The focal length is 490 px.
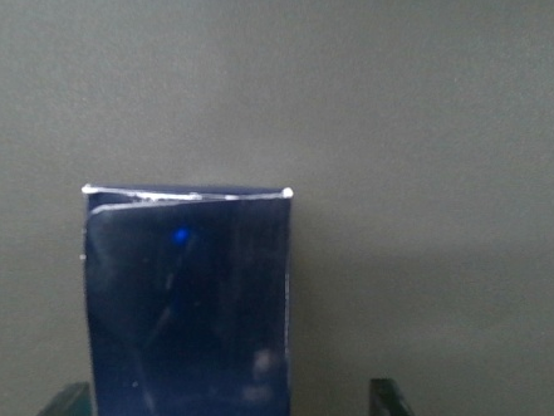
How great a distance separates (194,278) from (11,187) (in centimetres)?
12.8

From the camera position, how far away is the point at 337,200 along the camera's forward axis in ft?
0.72

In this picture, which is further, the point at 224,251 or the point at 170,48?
the point at 170,48

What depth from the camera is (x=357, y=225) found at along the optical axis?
21.9cm

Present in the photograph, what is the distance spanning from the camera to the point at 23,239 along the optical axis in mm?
207

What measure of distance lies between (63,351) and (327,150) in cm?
14.7

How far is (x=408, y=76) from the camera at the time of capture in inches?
8.63

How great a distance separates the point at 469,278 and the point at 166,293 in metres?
0.16

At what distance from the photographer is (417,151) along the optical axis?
221 millimetres

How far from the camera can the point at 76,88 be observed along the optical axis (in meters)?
0.21

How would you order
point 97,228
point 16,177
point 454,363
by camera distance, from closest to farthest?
point 97,228
point 16,177
point 454,363

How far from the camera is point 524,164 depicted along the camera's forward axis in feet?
0.74

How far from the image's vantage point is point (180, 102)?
21.1cm

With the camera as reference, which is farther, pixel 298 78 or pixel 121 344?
pixel 298 78

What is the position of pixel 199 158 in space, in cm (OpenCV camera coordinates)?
(-3.4, -2.1, 21.2)

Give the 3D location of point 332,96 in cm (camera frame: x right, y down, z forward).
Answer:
(2.4, -4.9, 21.6)

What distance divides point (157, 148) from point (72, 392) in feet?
0.36

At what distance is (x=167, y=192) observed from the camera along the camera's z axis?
0.395 ft

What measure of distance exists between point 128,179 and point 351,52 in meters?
0.11

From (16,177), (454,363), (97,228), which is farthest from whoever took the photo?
(454,363)

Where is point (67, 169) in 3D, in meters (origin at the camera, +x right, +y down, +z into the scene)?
(-0.091, -0.017, 0.208)

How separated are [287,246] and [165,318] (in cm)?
3.8
